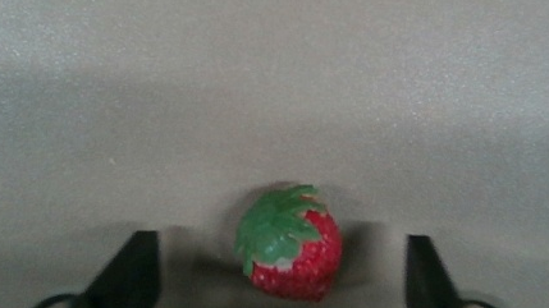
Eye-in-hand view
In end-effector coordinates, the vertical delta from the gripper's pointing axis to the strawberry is 0.8 inches up.
